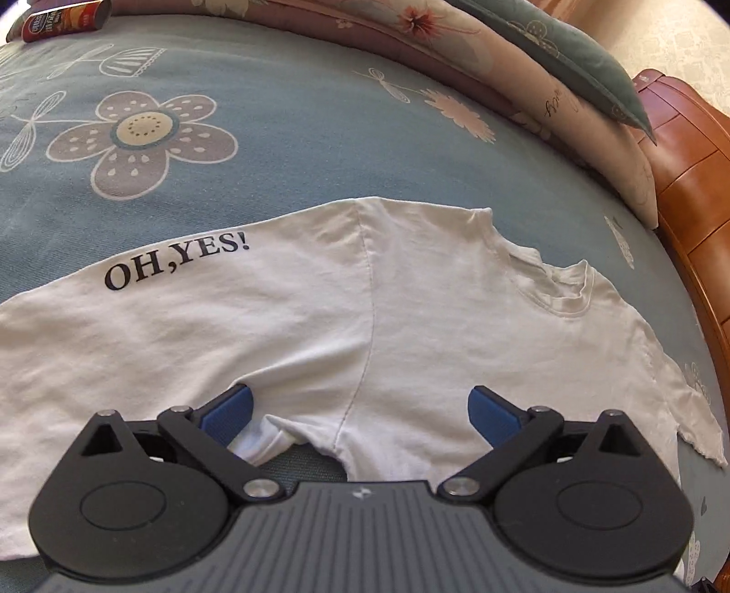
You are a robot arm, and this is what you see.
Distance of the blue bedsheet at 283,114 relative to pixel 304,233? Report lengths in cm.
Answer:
16.5cm
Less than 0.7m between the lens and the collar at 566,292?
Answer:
yes
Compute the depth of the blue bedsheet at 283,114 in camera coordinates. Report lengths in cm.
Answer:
29.0cm
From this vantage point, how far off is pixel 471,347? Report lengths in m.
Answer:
0.224m
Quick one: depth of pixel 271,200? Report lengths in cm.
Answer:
22.5cm
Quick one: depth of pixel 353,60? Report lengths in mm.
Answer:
472mm
